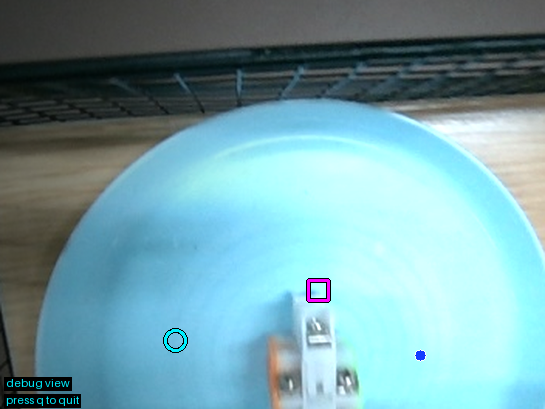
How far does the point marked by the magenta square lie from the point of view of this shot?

It's about 223 mm away.

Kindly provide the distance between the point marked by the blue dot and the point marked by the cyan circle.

approx 94 mm

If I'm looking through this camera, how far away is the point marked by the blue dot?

It's about 228 mm away.

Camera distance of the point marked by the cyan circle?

219 mm from the camera.

